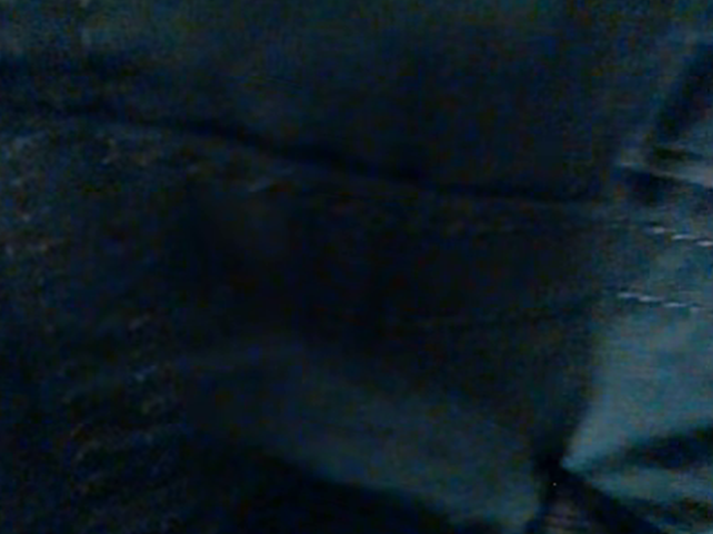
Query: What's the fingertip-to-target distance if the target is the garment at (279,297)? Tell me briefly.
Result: 0.03 metres, roughly.
